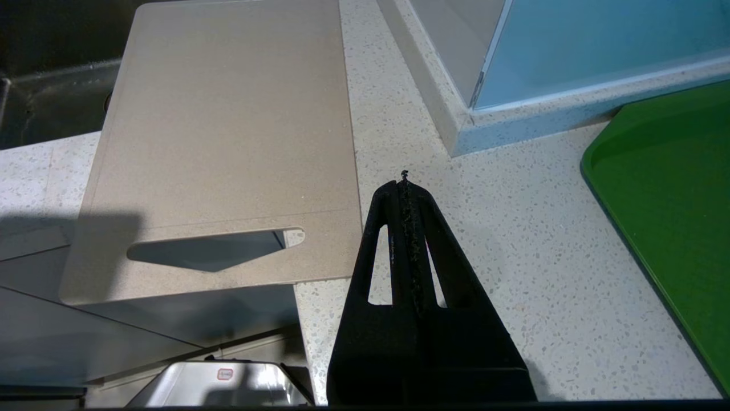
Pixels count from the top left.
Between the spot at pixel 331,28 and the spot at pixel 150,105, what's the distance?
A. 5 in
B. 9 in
B
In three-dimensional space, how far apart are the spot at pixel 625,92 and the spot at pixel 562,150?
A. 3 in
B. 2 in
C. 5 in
A
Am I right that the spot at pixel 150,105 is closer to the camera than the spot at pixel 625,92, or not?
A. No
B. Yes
A
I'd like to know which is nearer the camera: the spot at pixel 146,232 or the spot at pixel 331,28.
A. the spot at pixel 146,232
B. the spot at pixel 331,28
A
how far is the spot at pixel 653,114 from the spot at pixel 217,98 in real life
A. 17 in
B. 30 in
A
